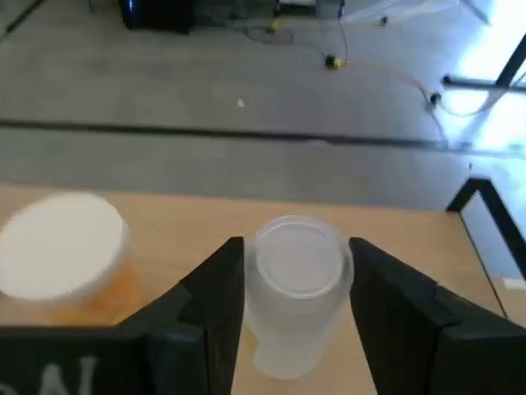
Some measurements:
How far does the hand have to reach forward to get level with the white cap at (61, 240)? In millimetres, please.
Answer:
16
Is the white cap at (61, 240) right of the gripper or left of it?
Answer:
left
